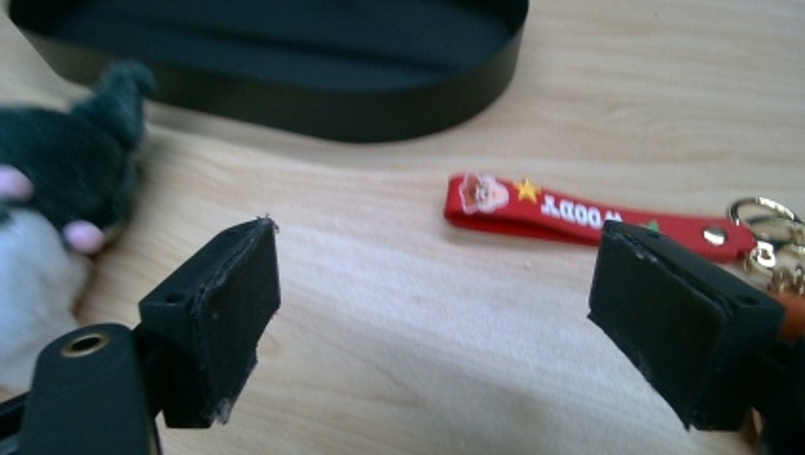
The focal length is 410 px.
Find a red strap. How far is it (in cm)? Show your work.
Pixel: (492, 203)
Opposite edges: (448, 197), (754, 245)
Apparent span = sqrt((754 - 448)**2 + (245 - 197)**2) = 310 px
Physical span ~ 10.8 cm
Distance from the camera = focal length * physical span / apparent span = 410 * 10.8 / 310 = 14.3 cm
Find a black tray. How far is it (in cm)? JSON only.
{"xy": [342, 71], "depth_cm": 22.1}
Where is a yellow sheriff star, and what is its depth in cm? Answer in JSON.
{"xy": [526, 190], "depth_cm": 15.2}
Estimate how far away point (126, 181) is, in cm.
15.8
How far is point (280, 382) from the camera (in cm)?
12.9
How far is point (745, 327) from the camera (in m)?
0.062
